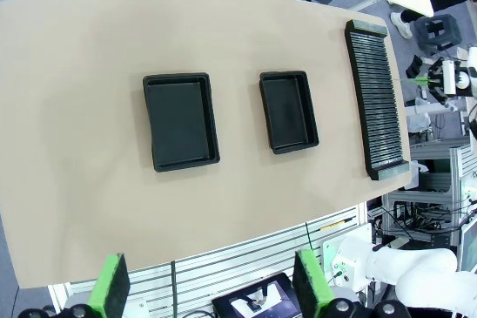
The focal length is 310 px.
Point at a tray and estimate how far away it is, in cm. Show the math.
Position in the image: (178, 101)
Opposite edges: (175, 74), (187, 167)
Span in pixels = sqrt((187 - 175)^2 + (167 - 74)^2) = 94 px
Real span ≈ 19.0 cm
Distance = focal length * real span / span in pixels = 310 * 19.0 / 94 = 62.7 cm
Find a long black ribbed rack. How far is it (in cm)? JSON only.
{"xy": [386, 162], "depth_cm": 86.5}
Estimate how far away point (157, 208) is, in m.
0.626
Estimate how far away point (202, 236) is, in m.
0.662
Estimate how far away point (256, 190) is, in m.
0.713
